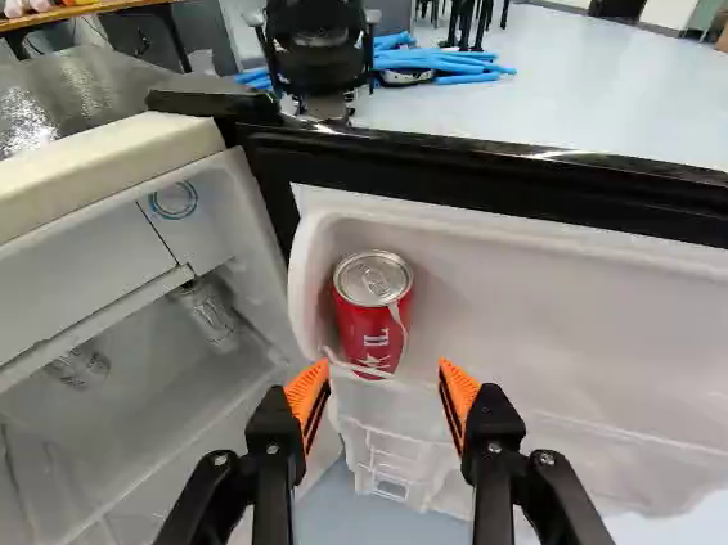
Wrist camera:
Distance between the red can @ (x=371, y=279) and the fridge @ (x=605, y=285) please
6.0 inches.
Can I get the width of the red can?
2.0 inches.
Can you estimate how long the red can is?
3.5 inches.
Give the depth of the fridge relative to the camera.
7.8 inches.
